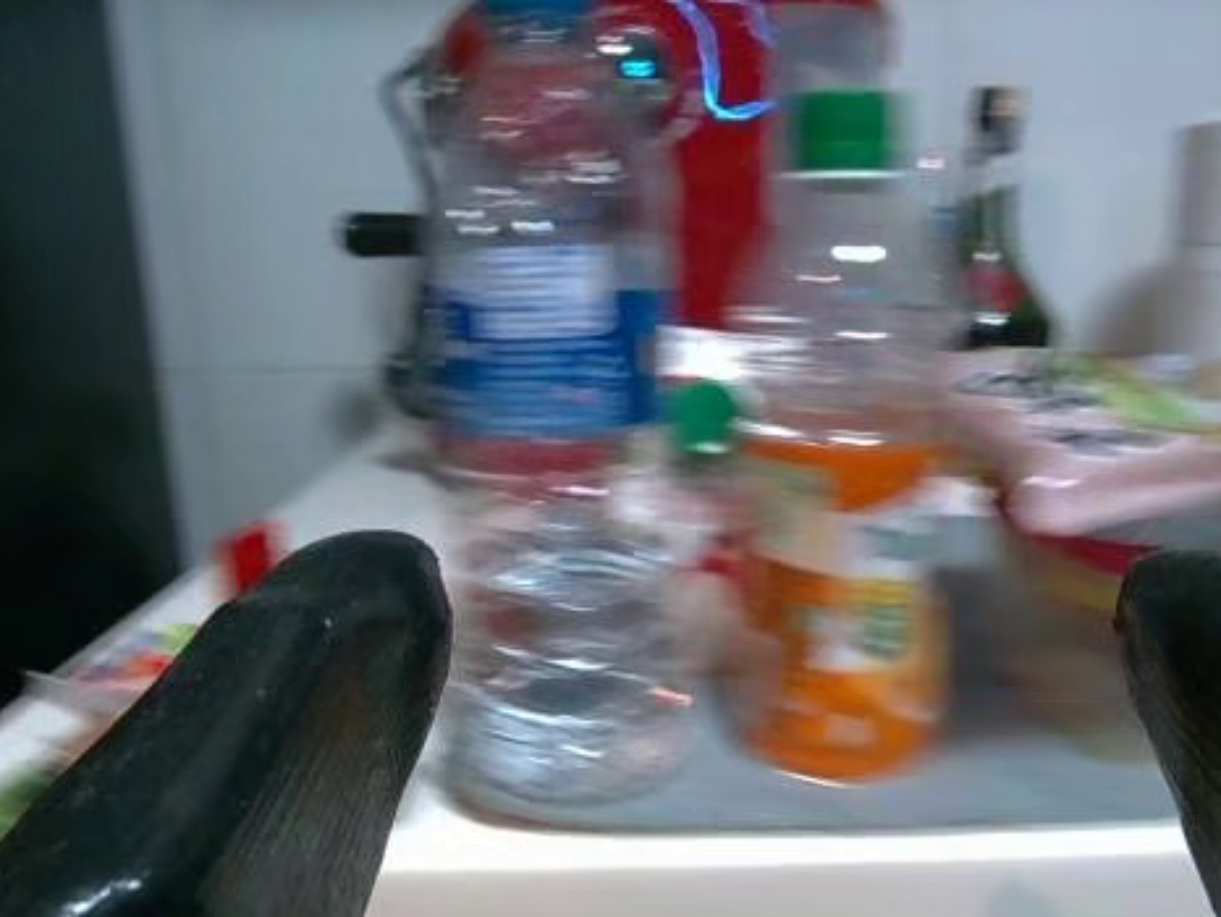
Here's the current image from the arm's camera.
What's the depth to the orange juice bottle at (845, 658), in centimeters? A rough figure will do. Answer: 28 cm.
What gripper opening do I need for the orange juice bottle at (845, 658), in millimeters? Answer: 49 mm.
